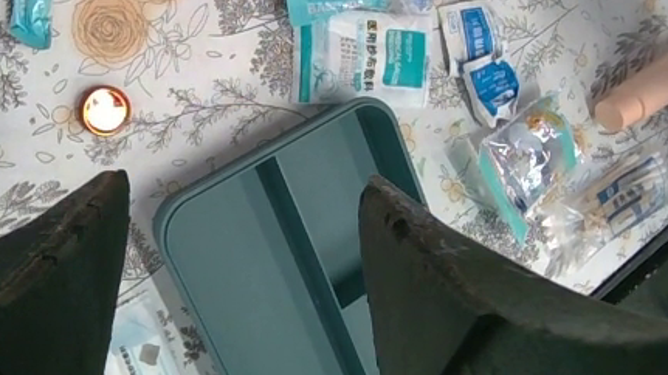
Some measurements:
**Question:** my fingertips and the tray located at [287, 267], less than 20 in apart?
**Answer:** Yes.

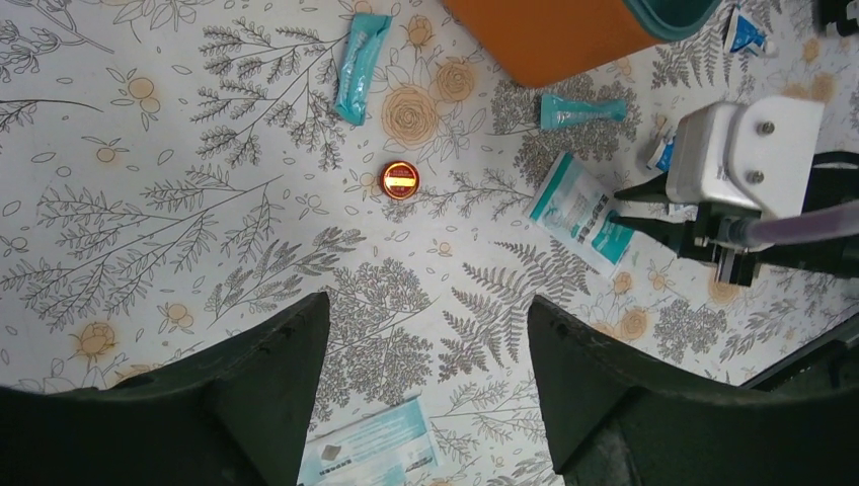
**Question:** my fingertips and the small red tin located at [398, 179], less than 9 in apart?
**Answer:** Yes.

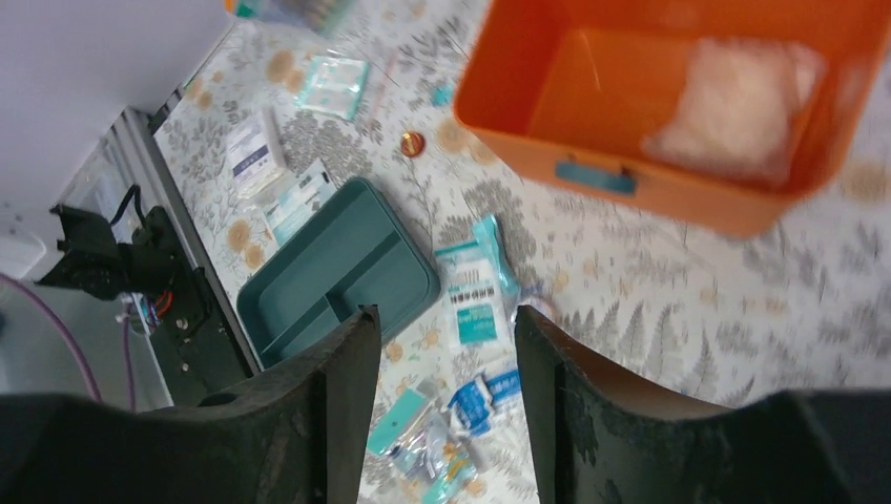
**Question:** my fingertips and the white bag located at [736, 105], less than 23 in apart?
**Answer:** Yes.

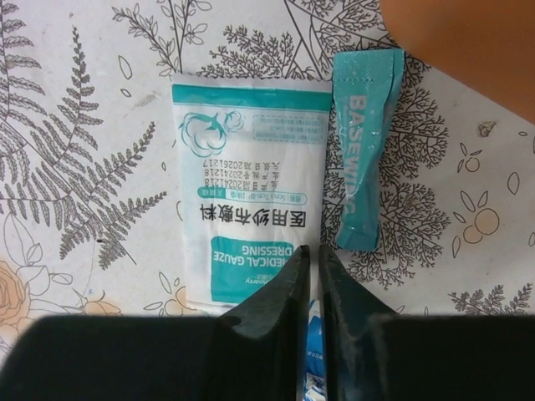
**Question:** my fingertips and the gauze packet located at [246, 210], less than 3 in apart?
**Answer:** Yes.

